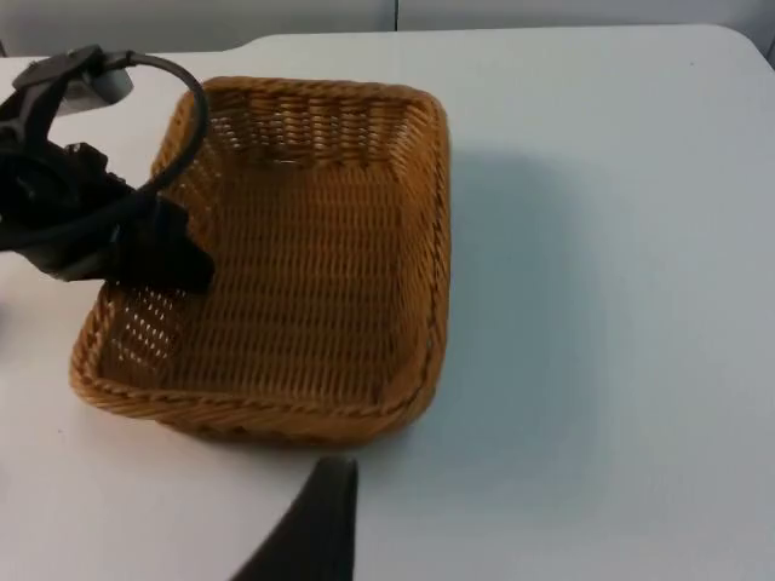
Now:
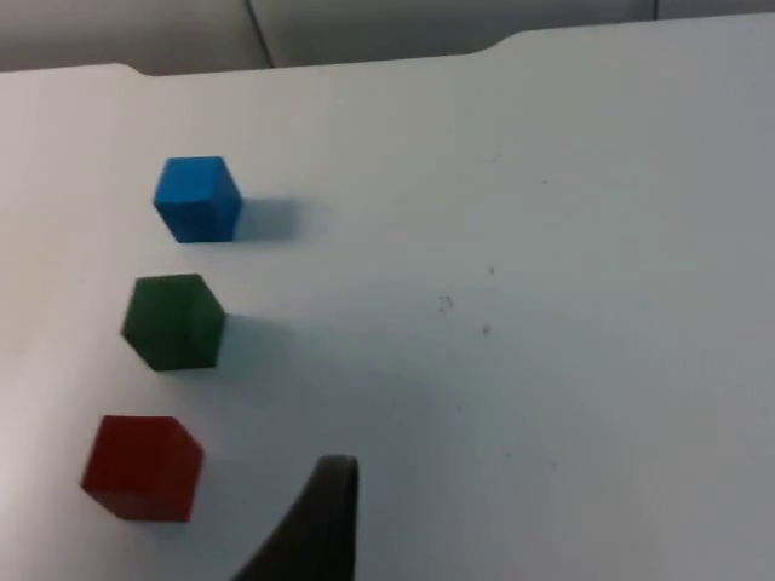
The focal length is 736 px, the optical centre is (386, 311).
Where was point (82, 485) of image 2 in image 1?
out of view
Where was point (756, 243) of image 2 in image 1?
[473, 216]
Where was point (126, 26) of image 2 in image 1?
out of view
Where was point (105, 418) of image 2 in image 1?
out of view
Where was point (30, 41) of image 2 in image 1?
out of view
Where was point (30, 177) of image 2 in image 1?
out of view
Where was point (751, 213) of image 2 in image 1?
[469, 191]
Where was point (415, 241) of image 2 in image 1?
hidden
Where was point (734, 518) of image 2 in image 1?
[460, 448]
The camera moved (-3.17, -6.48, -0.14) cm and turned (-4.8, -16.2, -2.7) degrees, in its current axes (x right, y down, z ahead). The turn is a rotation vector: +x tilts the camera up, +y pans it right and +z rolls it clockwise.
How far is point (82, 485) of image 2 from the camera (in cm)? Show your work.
Same point in image 1: out of view, so can't triangulate
Depth ≈ 44.7 cm
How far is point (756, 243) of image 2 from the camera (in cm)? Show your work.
Same point in image 1: (473, 216)
Lens distortion: small
With the camera's turn undone = (473, 216) rotated by (4.8, 16.2, 2.7) degrees = (707, 152)
Disparity in y = 152 - 243 = -91 px
Pixels from centre = 152 - 311 = -159 px
Depth = (focal length * move down - pixels from centre * move ahead) / disparity = (736 * (-6.48) - (-159) * (-0.14)) / (-91) = (-4769.28 - 22.26) / (-91) = -4791.54 / (-91) = 52.7 cm
